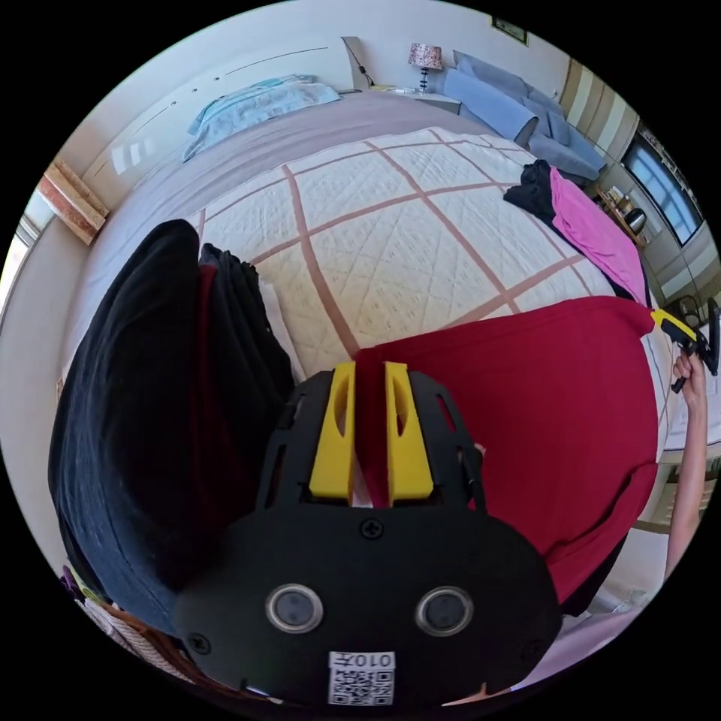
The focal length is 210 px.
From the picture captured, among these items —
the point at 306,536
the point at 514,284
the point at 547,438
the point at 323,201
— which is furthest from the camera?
the point at 323,201

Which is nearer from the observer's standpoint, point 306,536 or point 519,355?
point 306,536

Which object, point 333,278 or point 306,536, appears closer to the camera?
point 306,536

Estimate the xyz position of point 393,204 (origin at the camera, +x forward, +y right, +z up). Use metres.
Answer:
(0.253, 0.044, 0.241)

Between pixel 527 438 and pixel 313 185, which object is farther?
pixel 313 185

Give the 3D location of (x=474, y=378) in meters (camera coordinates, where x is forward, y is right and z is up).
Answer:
(0.186, 0.107, -0.010)

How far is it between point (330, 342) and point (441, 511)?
0.590 ft

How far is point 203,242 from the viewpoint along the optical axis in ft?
0.87

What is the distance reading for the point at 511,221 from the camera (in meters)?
0.24

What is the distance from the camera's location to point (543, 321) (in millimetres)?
195

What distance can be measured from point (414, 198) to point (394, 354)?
0.848 feet

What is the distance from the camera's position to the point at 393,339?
20.7 centimetres

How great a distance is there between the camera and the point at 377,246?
0.23m

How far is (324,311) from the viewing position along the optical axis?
0.22 m

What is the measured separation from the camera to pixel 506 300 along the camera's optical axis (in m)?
0.21

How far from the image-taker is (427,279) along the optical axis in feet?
0.73

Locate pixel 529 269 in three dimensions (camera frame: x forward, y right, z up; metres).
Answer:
(0.222, 0.235, 0.138)

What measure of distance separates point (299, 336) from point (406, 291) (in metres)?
0.12

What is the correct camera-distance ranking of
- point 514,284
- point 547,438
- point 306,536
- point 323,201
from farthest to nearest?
point 323,201 > point 514,284 > point 547,438 > point 306,536

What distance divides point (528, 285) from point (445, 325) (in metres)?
0.15

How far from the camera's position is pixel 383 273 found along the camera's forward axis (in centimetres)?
22.5

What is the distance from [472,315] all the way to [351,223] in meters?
0.20

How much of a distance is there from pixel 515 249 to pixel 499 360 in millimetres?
190
